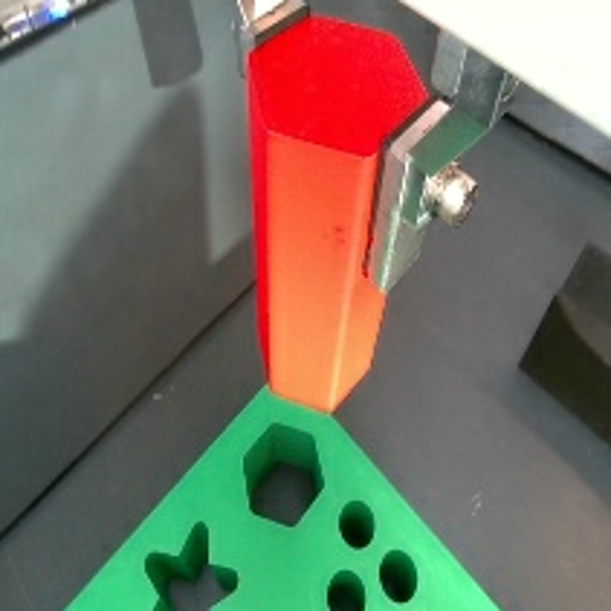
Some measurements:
Which one is less deep in the scene, the surface at [259, 432] or the surface at [453, 577]? Answer: The surface at [453, 577]
Which one is less deep in the scene, the surface at [346, 59] or the surface at [79, 563]? Answer: The surface at [346, 59]
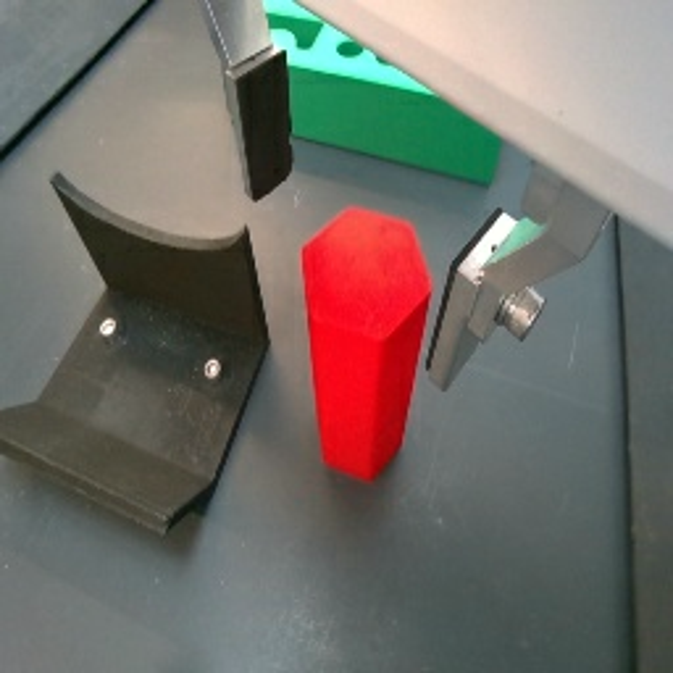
Which one is less deep in the scene, the surface at [343, 540] or the surface at [48, 222]? Answer: The surface at [343, 540]
Which one is less deep in the scene, the surface at [243, 114] or the surface at [172, 619]? Answer: The surface at [243, 114]
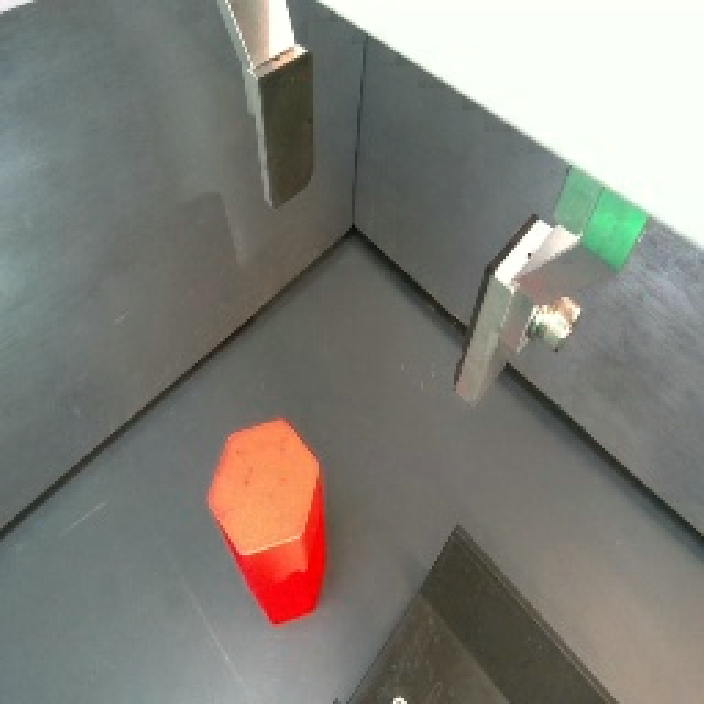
Which one is less deep in the scene, the surface at [75, 658] or the surface at [460, 301]? Answer: The surface at [75, 658]
Which one is less deep in the scene, the surface at [658, 446] or the surface at [306, 562]? Answer: The surface at [306, 562]
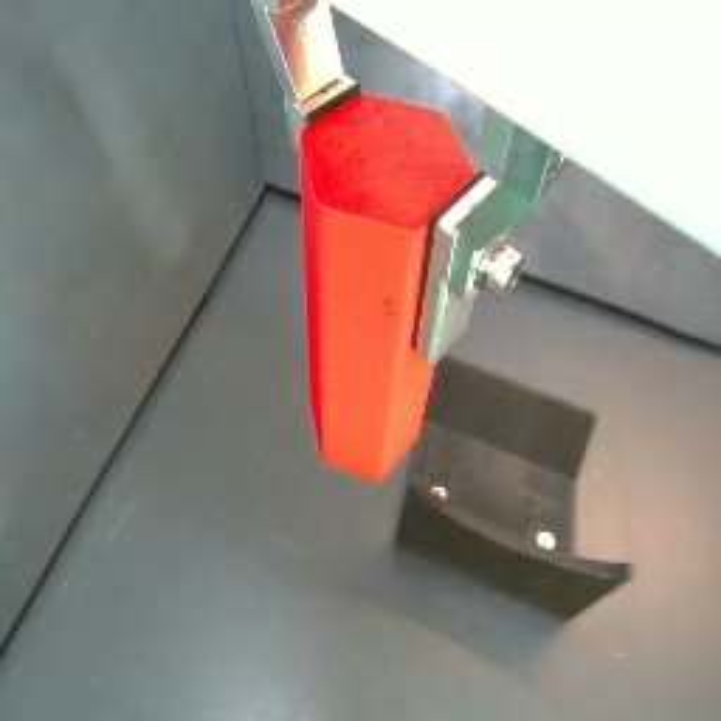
Which one is less deep in the scene, the surface at [277, 108] or the surface at [666, 680]? Answer: The surface at [666, 680]
Which one is less deep in the scene, the surface at [359, 336] or the surface at [564, 522]? Answer: The surface at [359, 336]
